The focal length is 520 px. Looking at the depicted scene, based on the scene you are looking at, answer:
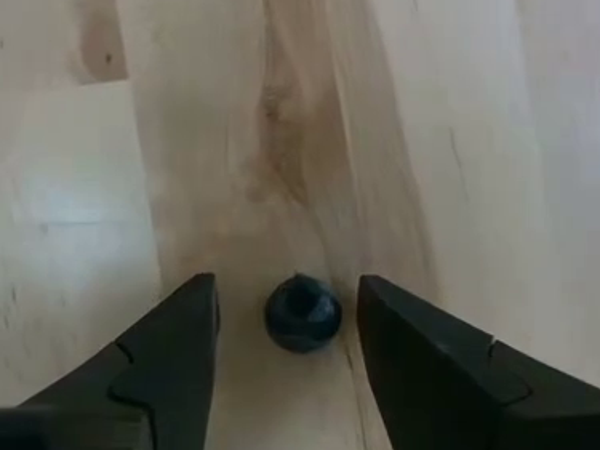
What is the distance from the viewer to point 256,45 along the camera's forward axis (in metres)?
0.111

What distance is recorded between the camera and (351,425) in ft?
0.382

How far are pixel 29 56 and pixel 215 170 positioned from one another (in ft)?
0.148

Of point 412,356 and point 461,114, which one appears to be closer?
point 412,356

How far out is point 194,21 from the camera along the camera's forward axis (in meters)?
0.108

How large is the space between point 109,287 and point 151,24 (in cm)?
5.6

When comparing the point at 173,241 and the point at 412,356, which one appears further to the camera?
the point at 173,241

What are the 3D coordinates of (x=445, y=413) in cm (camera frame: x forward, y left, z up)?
(7.6, -2.0, -2.6)

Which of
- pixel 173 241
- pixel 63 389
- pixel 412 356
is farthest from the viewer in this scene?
pixel 173 241

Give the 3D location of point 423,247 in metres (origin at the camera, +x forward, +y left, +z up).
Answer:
(0.119, -0.027, -0.005)

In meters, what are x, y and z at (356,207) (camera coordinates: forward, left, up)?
(0.116, -0.012, 0.004)

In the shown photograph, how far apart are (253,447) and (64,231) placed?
0.061 metres

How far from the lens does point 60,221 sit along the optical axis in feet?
0.341

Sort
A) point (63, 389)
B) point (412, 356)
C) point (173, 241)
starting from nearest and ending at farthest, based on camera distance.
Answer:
1. point (63, 389)
2. point (412, 356)
3. point (173, 241)

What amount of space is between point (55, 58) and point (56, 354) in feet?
0.202

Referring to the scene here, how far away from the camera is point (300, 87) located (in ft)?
0.371

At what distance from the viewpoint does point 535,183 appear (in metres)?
0.124

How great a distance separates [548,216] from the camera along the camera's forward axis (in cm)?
12.5

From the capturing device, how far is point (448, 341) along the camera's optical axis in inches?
3.13

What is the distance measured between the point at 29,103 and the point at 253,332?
67mm

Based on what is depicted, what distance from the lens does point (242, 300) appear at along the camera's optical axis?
0.112m

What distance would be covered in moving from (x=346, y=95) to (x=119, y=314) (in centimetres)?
6.8
